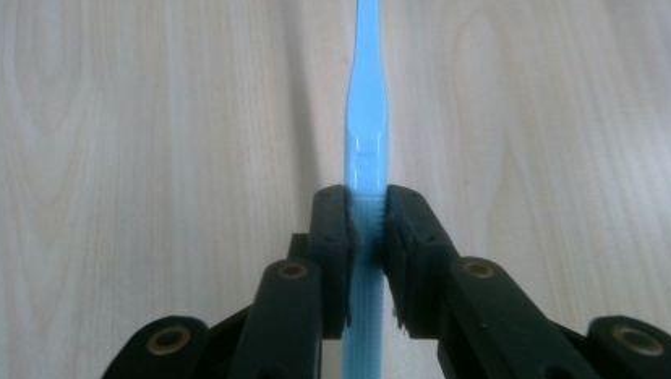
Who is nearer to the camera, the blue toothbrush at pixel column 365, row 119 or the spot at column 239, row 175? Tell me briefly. The blue toothbrush at pixel column 365, row 119 is nearer the lens.
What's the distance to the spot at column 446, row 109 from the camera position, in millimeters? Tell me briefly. Its depth is about 170 millimetres.
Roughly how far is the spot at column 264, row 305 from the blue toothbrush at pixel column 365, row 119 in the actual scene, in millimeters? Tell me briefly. About 49 millimetres.
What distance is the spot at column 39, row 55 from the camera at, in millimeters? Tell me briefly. 169 millimetres, roughly.
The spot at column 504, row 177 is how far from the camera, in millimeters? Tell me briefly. 167 millimetres from the camera.
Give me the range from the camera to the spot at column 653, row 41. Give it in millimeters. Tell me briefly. I'd say 190 millimetres.
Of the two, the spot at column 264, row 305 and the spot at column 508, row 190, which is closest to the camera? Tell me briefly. Pretty sure it's the spot at column 264, row 305.
